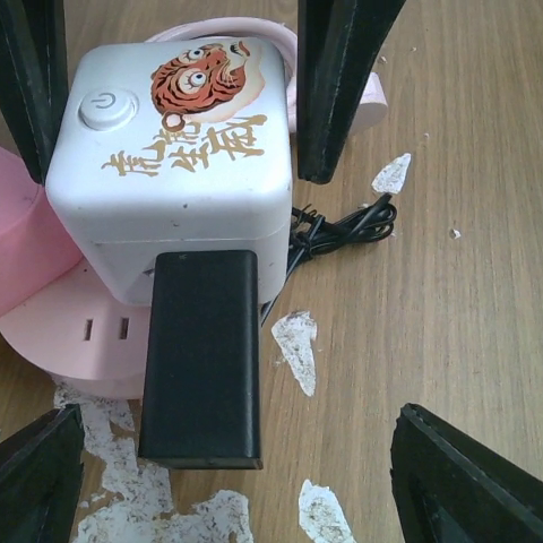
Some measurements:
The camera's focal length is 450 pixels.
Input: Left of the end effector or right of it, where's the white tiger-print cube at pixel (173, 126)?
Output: I'm going with left.
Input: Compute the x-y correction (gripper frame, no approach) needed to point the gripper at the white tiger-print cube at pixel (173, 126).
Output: Move the gripper 1.4 cm left and 5.9 cm up.
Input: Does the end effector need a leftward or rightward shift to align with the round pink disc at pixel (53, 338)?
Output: The answer is left.
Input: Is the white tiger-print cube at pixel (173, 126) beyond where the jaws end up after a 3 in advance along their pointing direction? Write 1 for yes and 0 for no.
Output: 0
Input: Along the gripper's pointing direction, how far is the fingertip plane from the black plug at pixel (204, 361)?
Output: Approx. 0.8 cm.
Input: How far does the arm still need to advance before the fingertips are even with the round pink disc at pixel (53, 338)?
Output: Something like 5.5 cm.
